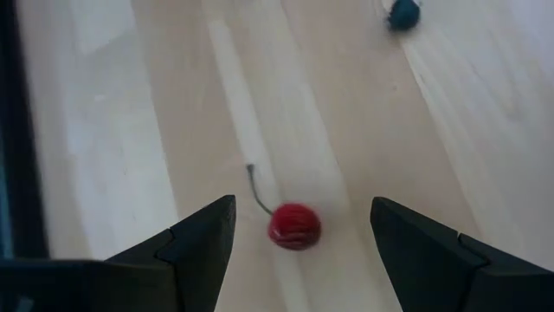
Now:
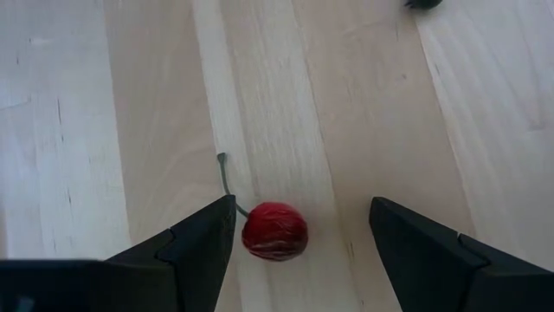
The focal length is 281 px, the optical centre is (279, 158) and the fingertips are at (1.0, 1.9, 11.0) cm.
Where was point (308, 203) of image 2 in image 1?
[323, 201]
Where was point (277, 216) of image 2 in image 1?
[294, 214]
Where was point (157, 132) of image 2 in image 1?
[197, 153]
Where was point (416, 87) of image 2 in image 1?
[406, 95]
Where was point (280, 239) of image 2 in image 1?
[298, 232]
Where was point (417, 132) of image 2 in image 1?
[412, 134]
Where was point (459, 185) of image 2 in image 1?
[456, 183]
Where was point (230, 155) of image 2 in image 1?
[257, 165]
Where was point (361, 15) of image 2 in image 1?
[352, 41]
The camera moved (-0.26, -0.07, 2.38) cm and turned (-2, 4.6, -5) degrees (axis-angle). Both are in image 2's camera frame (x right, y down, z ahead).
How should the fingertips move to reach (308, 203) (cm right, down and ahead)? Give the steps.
Match in image 1: (323, 201)
Lens distortion: small
Corrected for the turn = (323, 201) rotated by (2, -4.6, 5) degrees = (297, 193)
Parallax in x = 297 − 308 = -11 px
Pixels from centre = 297 − 279 = 18 px
Depth = (focal length × move right − pixels from centre × move ahead) ÷ parallax = (281 × (-0.26) − 18 × 2.38) ÷ (-11) = (-73.06 − 42.84) ÷ (-11) = -115.9 ÷ (-11) = 10.5 cm
Right of the camera = (x − centre x) × depth ÷ focal length = (308 − 279) × 10.5 ÷ 281 = 1.1 cm
Down from the camera = (y − centre y) × depth ÷ focal length = (203 − 158) × 10.5 ÷ 281 = 1.7 cm
From the fingertips = (right, down, depth) − fingertips = (1.1, 1.7, 10.5) − (1.0, 1.9, 11.0) = (0.1, -0.2, -0.5) cm
Would closing now pinch that exact spot? yes
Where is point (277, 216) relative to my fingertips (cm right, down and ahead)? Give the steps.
Match in image 1: (294, 214)
Lens distortion: small
Corrected for the turn = (294, 214) rotated by (2, -4.6, 5) degrees = (267, 204)
Parallax in y = 204 − 216 = -12 px
Pixels from centre = 204 − 158 = 46 px
Depth = (focal length × move down − pixels from centre × move ahead) ÷ parallax = (281 × (-0.07) − 46 × 2.38) ÷ (-12) = (-19.67 − 109.48) ÷ (-12) = -129.15 ÷ (-12) = 10.8 cm
Right of the camera = (x − centre x) × depth ÷ focal length = (277 − 279) × 10.8 ÷ 281 = -0.1 cm
Down from the camera = (y − centre y) × depth ÷ focal length = (216 − 158) × 10.8 ÷ 281 = 2.2 cm
From the fingertips = (right, down, depth) − fingertips = (-0.1, 2.2, 10.8) − (1.0, 1.9, 11.0) = (-1.1, 0.3, -0.2) cm
Would closing now pinch that exact spot? yes
